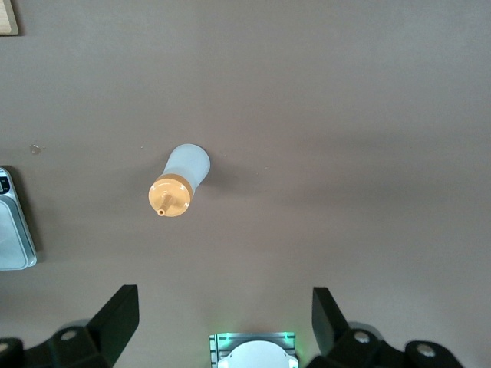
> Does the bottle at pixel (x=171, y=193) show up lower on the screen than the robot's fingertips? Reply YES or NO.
NO
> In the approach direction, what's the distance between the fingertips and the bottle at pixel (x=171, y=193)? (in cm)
21.0
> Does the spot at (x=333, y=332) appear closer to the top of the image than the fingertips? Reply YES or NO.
NO
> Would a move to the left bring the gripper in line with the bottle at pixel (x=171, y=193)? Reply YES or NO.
YES
